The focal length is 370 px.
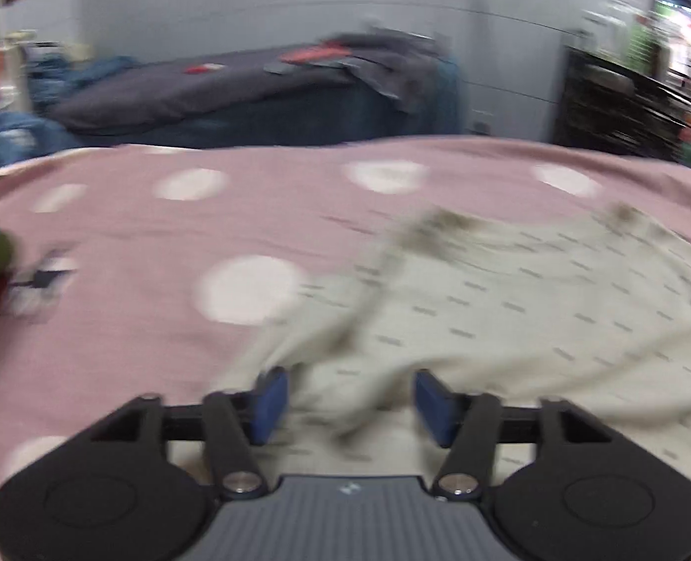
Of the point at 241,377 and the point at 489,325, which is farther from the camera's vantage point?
the point at 489,325

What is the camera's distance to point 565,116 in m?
0.814

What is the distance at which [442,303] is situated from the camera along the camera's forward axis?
20.6cm

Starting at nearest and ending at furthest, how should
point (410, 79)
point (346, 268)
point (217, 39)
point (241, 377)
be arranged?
point (241, 377) < point (346, 268) < point (410, 79) < point (217, 39)

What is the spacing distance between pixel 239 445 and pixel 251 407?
0.96 inches

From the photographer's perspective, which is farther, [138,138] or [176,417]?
[138,138]

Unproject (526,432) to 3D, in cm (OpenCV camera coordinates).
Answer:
(4.8, 4.0, 8.3)

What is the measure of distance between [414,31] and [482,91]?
1.102ft

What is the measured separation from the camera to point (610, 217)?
24.6 centimetres

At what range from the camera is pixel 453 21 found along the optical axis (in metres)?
1.033

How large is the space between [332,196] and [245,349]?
16.4cm

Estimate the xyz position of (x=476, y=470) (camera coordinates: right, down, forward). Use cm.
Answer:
(2.6, 3.7, 6.2)

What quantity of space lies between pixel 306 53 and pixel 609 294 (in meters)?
0.767

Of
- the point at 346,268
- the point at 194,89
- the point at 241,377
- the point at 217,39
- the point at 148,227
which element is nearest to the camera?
the point at 241,377

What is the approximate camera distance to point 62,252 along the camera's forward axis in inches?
9.85

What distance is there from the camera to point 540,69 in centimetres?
102.6

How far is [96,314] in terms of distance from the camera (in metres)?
0.200

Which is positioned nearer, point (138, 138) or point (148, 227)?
point (148, 227)

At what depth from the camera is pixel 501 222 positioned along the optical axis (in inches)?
10.06

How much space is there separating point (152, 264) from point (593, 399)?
0.927 ft

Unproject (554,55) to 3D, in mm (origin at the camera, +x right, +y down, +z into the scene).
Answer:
(740, -803, 969)

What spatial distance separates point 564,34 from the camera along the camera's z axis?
90.1 cm
